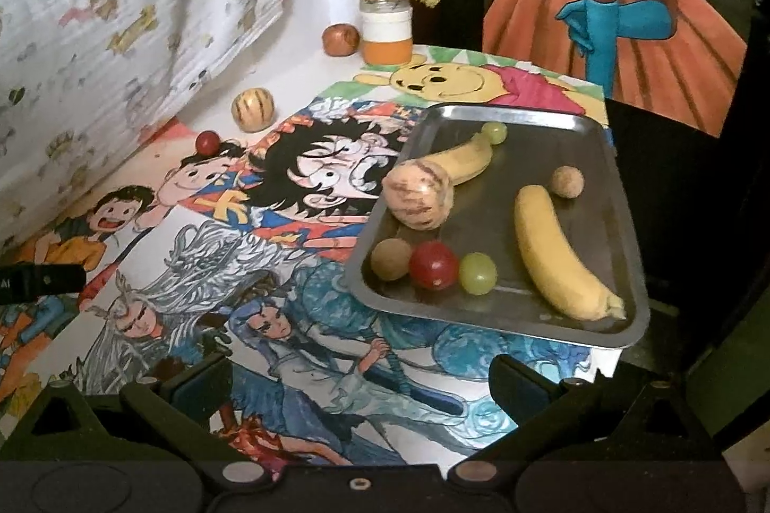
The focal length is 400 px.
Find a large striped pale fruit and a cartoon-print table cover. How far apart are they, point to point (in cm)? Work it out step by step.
Large striped pale fruit: at (418, 195), depth ~ 27.0 cm
Cartoon-print table cover: at (271, 321), depth ~ 24.6 cm
Difference across the image ~ 12.7 cm
Depth difference = 27.0 - 24.6 = 2.4 cm
Straight-line distance = sqrt(difference across the image**2 + depth difference**2) = sqrt(12.7**2 + 2.4**2) = 12.9 cm
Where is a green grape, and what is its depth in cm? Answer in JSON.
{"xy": [494, 131], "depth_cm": 36.7}
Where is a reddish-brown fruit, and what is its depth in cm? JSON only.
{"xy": [341, 39], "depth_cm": 60.3}
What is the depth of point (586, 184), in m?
0.315
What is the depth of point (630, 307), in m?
0.213
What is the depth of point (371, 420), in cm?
20.2
